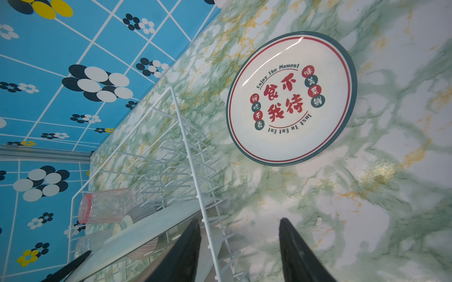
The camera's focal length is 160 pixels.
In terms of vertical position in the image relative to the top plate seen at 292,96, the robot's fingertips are further down.
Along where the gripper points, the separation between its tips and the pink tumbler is 0.210m.
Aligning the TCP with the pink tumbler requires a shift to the left.
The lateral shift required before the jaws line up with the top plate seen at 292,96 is 0.087m right.
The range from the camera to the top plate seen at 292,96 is 0.247m.
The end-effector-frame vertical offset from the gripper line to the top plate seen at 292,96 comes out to 0.029m up.
